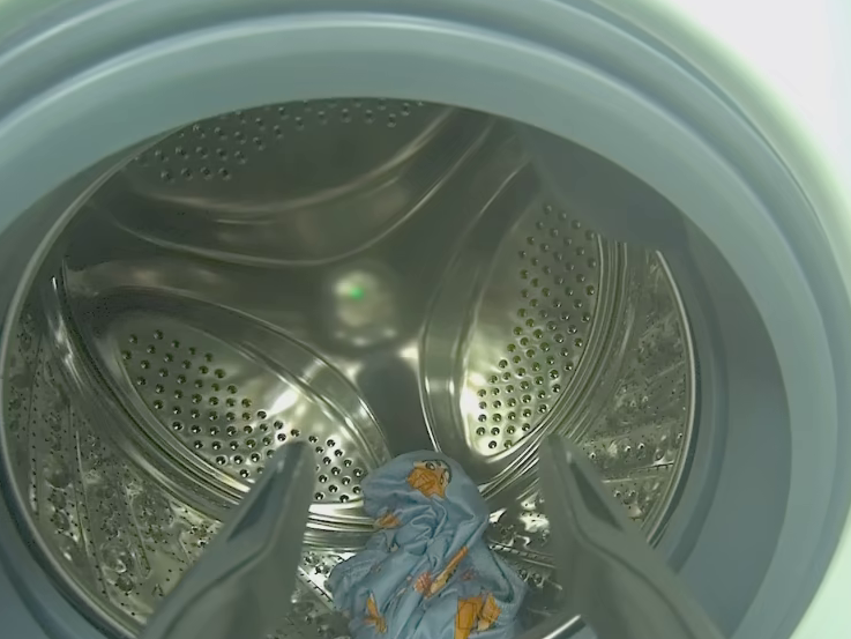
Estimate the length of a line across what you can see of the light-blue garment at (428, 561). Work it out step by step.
Actual size ≈ 13.3 cm
Edges: (332, 570), (495, 556)
Size in the image = √((495 − 332)² + (570 − 556)²) = 164 px
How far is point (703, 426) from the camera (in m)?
0.223
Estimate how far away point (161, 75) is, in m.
0.112
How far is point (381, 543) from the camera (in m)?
0.472
